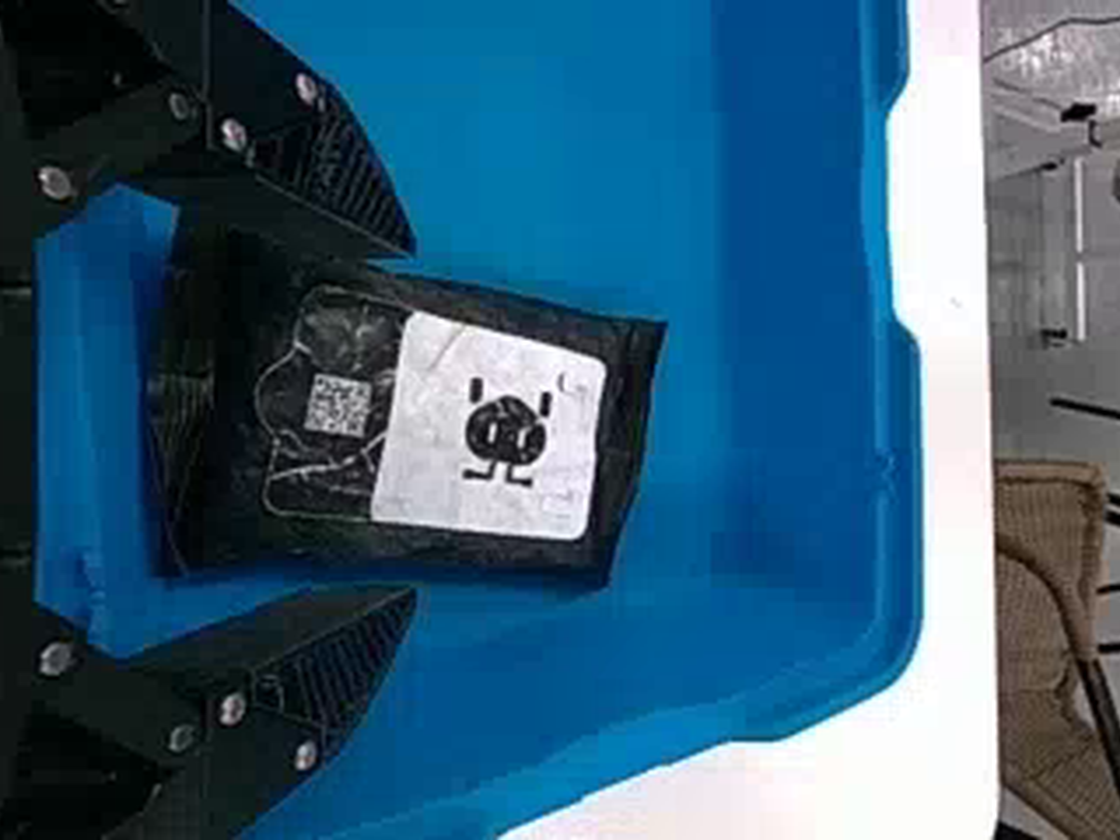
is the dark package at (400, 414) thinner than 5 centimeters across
No
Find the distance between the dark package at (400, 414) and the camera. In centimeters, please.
About 19.6 centimeters from the camera.
